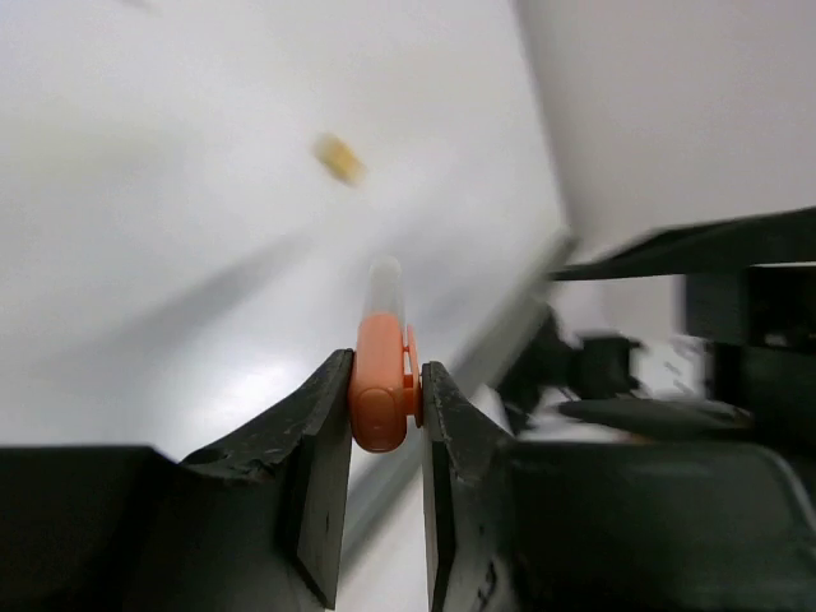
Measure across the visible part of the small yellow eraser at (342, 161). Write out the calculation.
Physical size ≈ 4.8 cm
Edge pixels: (319, 139), (359, 178)
Size in pixels = √((359 - 319)² + (178 - 139)²) = 56 px
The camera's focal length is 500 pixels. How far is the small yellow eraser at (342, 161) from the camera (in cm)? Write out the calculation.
Distance = focal length · physical size / size in pixels = 500 · 4.8 / 56 = 42.9 cm
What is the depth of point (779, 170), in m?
0.662
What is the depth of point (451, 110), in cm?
55.0
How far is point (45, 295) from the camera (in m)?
0.267
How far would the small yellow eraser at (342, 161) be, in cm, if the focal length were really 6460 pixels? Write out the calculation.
Distance = focal length · physical size / size in pixels = 6460 · 4.8 / 56 = 553.7 cm
